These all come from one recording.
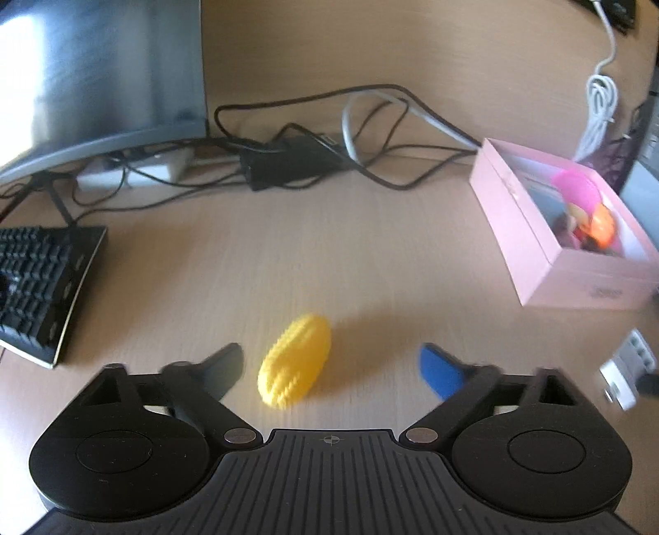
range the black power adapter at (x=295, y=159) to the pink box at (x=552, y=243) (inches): 10.6
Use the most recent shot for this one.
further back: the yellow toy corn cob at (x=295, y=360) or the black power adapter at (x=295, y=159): black power adapter
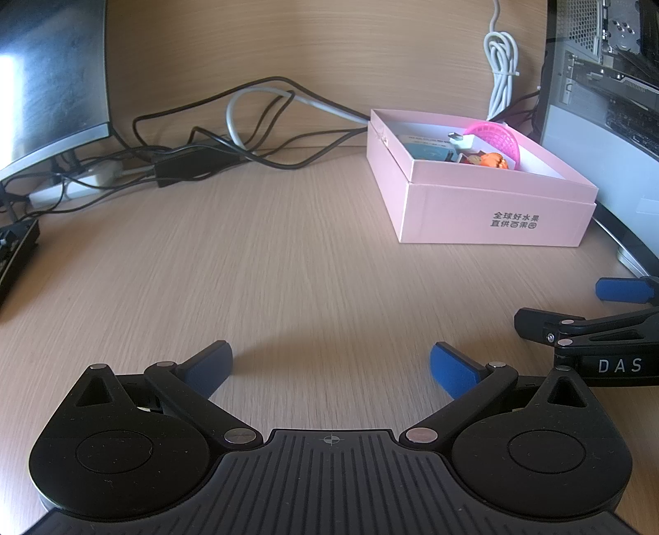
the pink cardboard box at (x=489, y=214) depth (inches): 8.8
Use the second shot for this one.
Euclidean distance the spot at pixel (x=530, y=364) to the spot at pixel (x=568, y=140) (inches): 12.8
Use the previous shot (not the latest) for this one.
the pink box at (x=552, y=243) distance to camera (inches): 7.8
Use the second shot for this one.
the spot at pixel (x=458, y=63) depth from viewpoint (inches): 13.7
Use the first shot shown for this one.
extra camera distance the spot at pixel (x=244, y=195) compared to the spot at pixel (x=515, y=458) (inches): 10.9
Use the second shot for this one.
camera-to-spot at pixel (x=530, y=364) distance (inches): 6.0
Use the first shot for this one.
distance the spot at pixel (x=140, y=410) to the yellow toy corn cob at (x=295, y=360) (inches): 4.5
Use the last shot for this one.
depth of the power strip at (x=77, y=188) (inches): 12.6
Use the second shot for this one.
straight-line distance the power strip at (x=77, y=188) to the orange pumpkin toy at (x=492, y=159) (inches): 21.3
